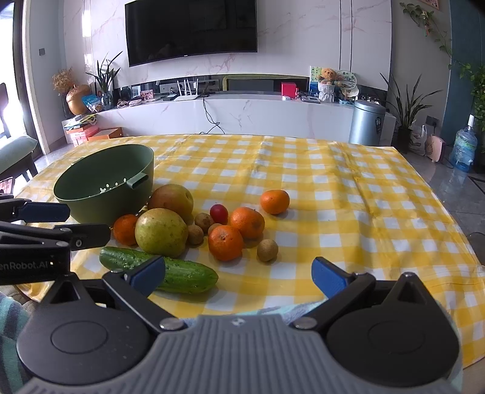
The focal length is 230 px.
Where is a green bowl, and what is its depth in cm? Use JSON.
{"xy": [127, 166], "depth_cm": 42.6}
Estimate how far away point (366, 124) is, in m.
1.348
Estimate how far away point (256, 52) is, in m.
1.608
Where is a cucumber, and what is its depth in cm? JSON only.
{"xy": [184, 277], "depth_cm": 22.4}
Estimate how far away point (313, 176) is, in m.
0.444
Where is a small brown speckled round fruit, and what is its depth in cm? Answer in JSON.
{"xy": [266, 249], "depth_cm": 27.1}
